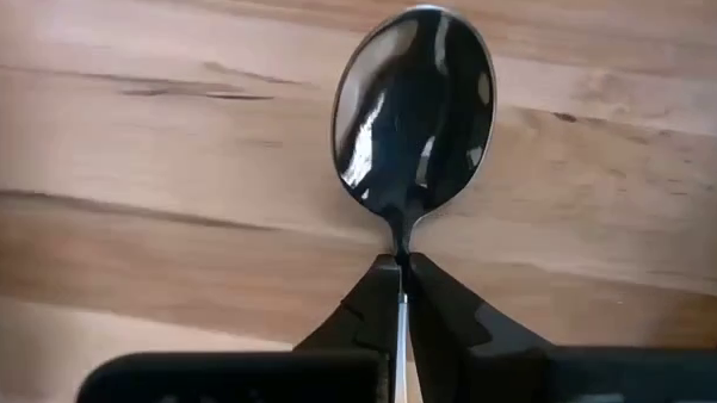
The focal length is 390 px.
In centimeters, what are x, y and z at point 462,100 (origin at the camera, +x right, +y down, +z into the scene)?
(2.4, -2.3, 8.8)

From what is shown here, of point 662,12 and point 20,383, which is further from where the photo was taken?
point 20,383

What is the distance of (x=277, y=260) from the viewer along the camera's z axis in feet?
0.384

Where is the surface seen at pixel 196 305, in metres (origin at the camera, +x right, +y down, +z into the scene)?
(-0.054, 0.035, 0.129)

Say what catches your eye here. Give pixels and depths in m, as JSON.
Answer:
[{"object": "spoon", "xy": [413, 113], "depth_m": 0.089}]

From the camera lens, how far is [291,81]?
94 millimetres

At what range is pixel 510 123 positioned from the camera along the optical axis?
0.304 ft

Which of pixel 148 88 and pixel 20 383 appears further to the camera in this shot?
pixel 20 383

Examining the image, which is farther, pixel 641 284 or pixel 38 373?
pixel 38 373

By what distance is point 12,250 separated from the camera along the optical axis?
0.418ft

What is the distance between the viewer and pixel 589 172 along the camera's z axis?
0.311 feet

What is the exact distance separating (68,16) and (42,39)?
11 millimetres

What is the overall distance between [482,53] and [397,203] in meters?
0.039

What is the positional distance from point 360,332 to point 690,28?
0.092 meters

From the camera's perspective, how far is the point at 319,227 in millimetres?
110

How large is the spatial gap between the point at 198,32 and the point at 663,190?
12.1 centimetres

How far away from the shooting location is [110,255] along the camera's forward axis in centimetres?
12.3

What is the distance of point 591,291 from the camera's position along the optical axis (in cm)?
10.9
